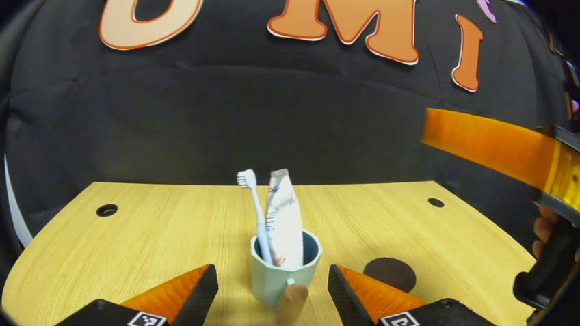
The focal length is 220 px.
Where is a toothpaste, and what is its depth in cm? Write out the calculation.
Pixel: (284, 214)
Edge pixels: (267, 222), (300, 217)
Apparent size = √((300 − 267)² + (222 − 217)²) = 33 px
True size ≈ 3.7 cm
Depth = focal length × true size / apparent size = 220 × 3.7 / 33 = 24.7 cm
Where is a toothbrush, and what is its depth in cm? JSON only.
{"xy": [244, 176], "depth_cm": 22.7}
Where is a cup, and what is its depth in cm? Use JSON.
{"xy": [271, 279], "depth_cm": 22.3}
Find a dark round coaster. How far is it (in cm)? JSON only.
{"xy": [387, 270], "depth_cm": 30.8}
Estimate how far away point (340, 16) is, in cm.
38.6
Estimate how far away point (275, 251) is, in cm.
22.9
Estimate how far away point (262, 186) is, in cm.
60.8
